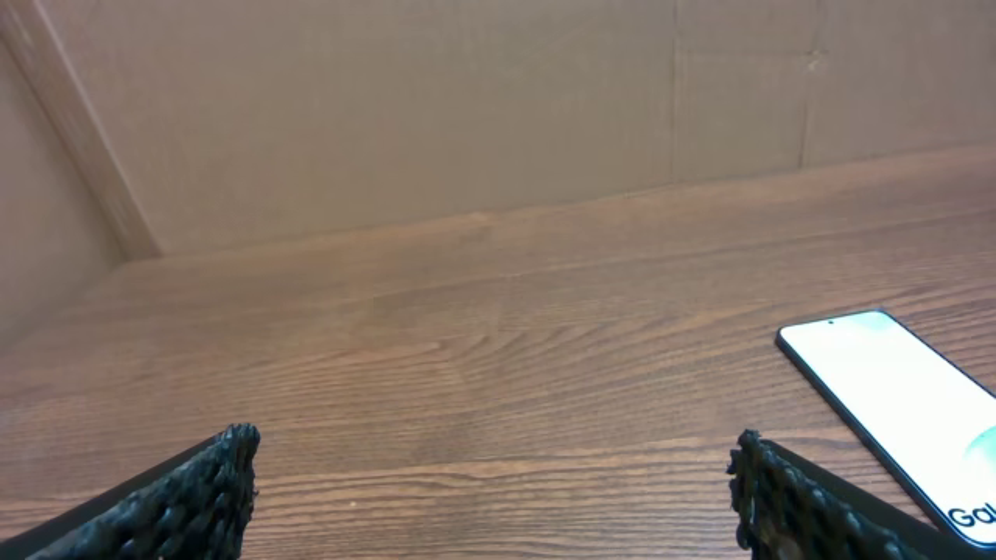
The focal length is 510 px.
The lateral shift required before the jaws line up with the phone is 22 centimeters right.
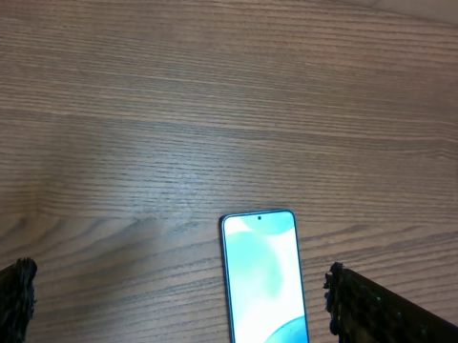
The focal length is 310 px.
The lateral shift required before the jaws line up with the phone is 7 centimeters right.
